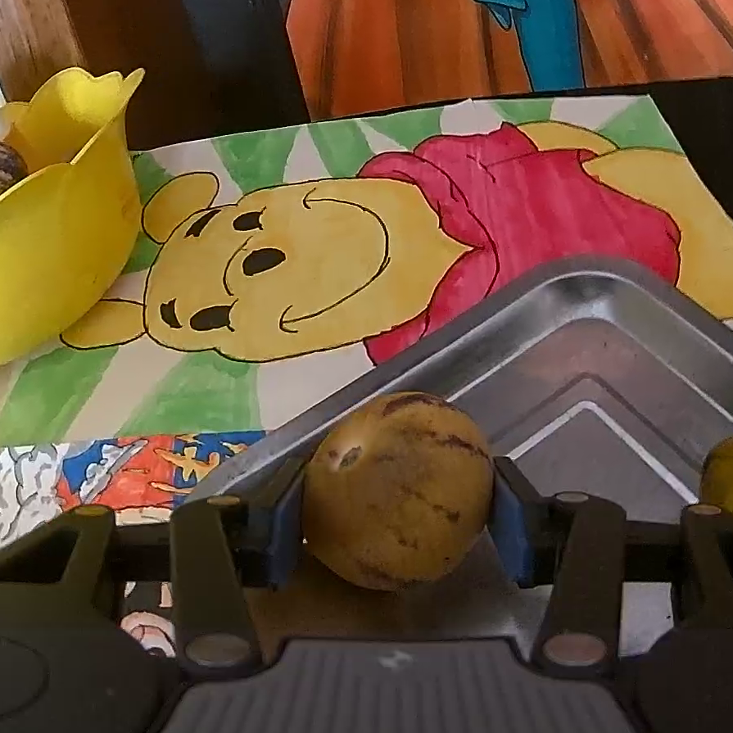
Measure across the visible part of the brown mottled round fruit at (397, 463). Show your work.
True size: about 4.4 cm
Endpoints: (397, 394), (397, 589)
Size in the image = 589 - 394 = 195 px
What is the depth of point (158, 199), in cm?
37.2
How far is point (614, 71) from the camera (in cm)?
59.7
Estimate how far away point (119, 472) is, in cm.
22.1
